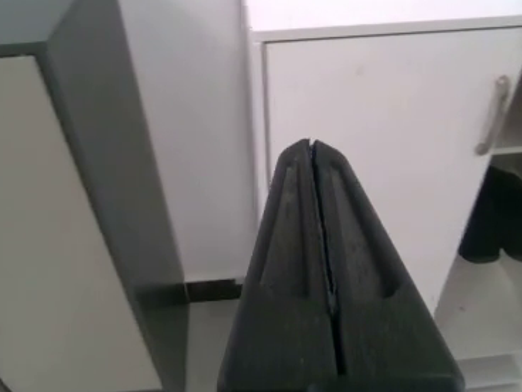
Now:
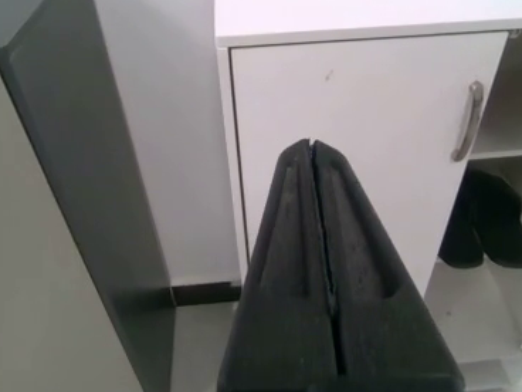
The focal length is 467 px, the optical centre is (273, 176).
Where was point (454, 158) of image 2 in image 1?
[478, 152]
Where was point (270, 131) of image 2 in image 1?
[299, 125]
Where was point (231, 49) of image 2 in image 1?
[266, 43]
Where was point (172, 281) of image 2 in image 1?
[186, 278]
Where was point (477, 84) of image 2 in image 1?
[504, 79]
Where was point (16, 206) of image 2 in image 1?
[47, 200]
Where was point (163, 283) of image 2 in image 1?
[178, 279]
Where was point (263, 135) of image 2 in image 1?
[292, 130]
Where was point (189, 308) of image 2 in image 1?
[202, 305]
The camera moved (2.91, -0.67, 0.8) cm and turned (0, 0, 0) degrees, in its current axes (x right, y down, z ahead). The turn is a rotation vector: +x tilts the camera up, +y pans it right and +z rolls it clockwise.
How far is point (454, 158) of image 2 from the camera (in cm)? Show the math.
In image 1: (478, 152)
Lens distortion: small
Without the rotation = (478, 152) rotated by (0, 0, 0) degrees = (478, 152)
Shift in x = 478 - 454 = 24 px
Pixels from centre = 478 - 273 = 205 px
Depth = (focal length · move right - pixels from centre · move ahead) / shift = (467 · 2.91 - 205 · 0.8) / 24 = (1358.97 - 164) / 24 = 1194.97 / 24 = 49.8 cm
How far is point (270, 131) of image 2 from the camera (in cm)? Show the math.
In image 1: (299, 125)
Lens distortion: small
Without the rotation = (299, 125) rotated by (0, 0, 0) degrees = (299, 125)
Shift in x = 299 - 270 = 29 px
Pixels from centre = 299 - 273 = 26 px
Depth = (focal length · move right - pixels from centre · move ahead) / shift = (467 · 2.91 - 26 · 0.8) / 29 = (1358.97 - 20.8) / 29 = 1338.17 / 29 = 46.1 cm
